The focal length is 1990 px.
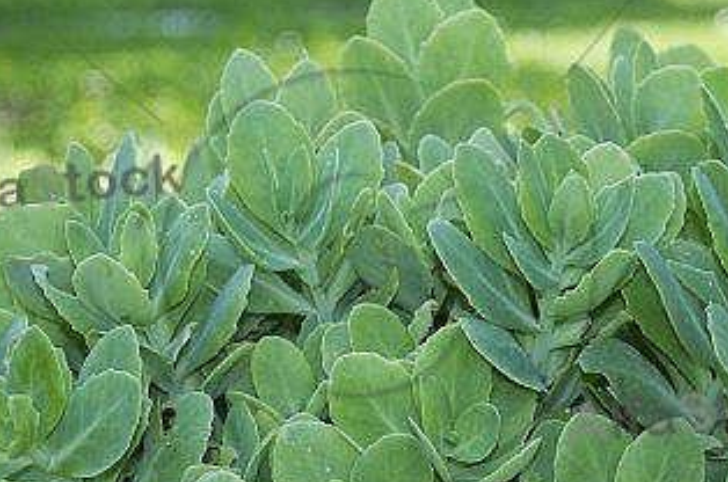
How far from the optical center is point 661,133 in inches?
50.3

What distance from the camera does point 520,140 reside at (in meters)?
1.22

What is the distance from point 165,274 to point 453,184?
19 centimetres

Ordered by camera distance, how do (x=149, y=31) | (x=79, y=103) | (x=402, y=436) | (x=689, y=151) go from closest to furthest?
(x=402, y=436)
(x=689, y=151)
(x=79, y=103)
(x=149, y=31)

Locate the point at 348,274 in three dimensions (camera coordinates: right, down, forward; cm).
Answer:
(-1, 2, 125)

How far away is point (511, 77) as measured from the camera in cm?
142

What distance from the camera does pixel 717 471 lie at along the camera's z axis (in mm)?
1171

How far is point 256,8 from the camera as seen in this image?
33.8 feet

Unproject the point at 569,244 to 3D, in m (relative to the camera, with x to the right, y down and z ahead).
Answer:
(0.12, 0.00, 1.12)

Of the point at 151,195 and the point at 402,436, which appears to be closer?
the point at 402,436

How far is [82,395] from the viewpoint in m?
1.06

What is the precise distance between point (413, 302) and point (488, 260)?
12 cm

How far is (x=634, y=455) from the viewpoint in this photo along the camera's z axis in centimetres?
107

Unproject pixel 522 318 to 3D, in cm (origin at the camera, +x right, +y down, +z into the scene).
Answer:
(9, 4, 114)

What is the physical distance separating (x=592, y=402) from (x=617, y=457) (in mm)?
102

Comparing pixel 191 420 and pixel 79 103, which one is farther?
pixel 79 103

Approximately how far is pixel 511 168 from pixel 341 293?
5.2 inches

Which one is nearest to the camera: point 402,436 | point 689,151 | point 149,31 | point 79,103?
point 402,436

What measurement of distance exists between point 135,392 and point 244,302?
141 millimetres

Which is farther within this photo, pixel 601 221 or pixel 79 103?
pixel 79 103

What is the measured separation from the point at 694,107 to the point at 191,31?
26.7 feet

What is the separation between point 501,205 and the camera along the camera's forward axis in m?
1.13

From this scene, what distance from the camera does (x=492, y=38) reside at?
54.6 inches
